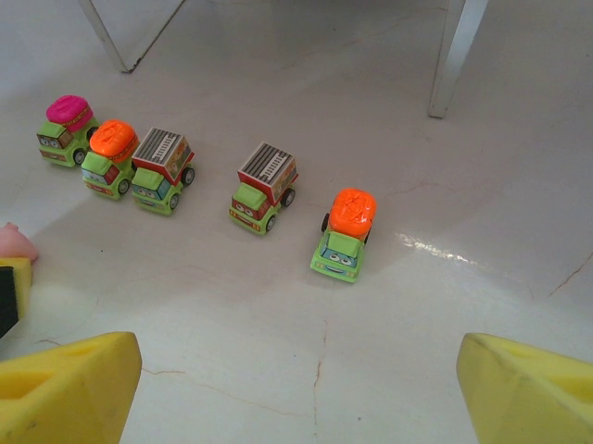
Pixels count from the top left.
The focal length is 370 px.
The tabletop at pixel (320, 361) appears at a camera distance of 8.1 in.
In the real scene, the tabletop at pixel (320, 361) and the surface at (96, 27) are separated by 12.3 in, point to point.
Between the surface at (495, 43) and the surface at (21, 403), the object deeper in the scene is the surface at (495, 43).
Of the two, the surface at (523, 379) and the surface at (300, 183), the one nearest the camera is the surface at (523, 379).
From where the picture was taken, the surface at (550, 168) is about 10.1 in away.
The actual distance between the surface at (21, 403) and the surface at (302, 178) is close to 8.8 in.
